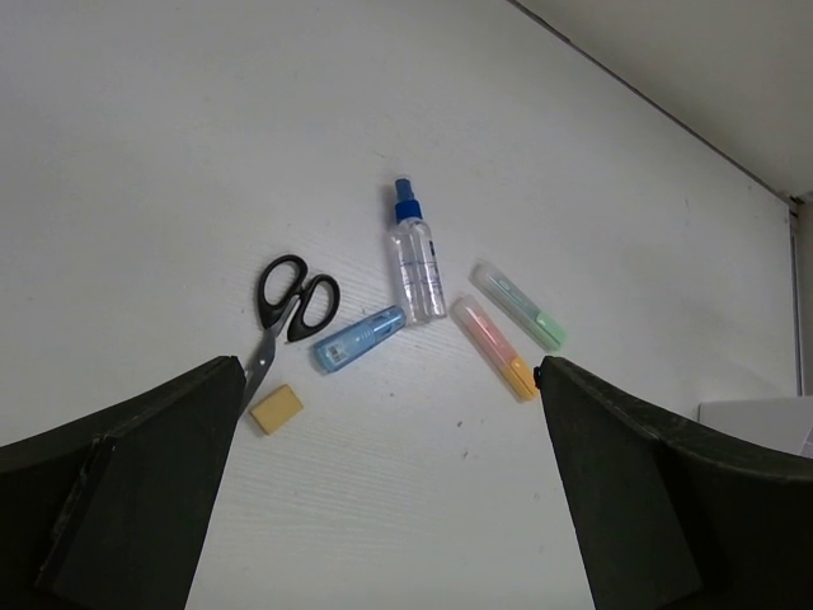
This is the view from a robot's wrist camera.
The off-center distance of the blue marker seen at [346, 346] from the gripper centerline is 1.7 in left.
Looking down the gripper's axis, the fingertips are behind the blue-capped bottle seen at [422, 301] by 7.5 in.
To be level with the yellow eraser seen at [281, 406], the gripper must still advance 3.6 in.
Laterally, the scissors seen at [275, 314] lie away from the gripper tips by 3.8 in left.
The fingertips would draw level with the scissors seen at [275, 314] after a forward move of 6.0 in.
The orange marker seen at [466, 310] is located 12.4 in from the end effector's fingertips.
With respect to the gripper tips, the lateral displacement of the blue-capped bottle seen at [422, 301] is 0.7 in right.
